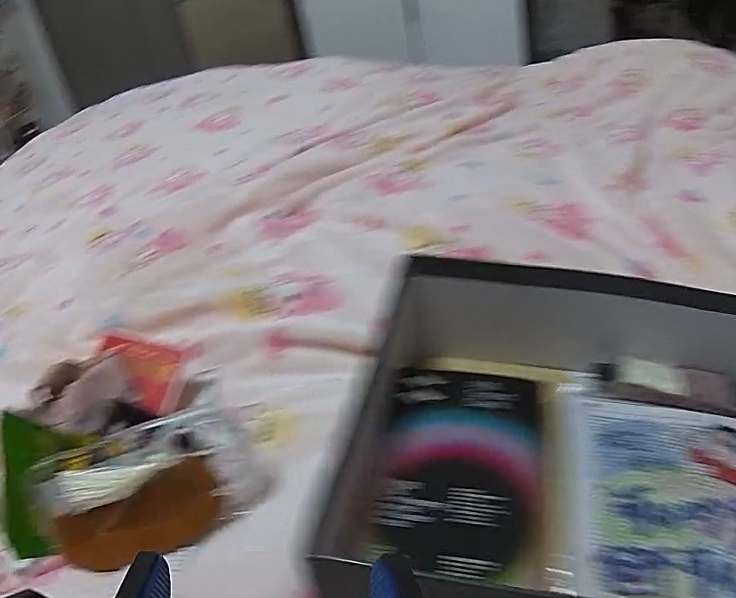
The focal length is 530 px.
Who's farther from the camera here, the spot at [433, 234] or the spot at [353, 463]? Reply in plain English. Answer: The spot at [433, 234] is deeper.
Say the depth of the spot at [37, 277]. Round it. Reply in plain English. Answer: About 23 inches from the camera.
which of the spot at [513, 229] and the spot at [707, 272] does the camera see from farther away
Reply in plain English. Answer: The spot at [513, 229] is the more distant one.
Taking the spot at [606, 578] as the closer one, how much farther is the spot at [678, 204]? Round it. Reply in plain English. Answer: About 13 inches.
How far do you reckon the spot at [606, 578] is from the spot at [353, 463]? Round it. Reply in plain English. Answer: roughly 6 inches
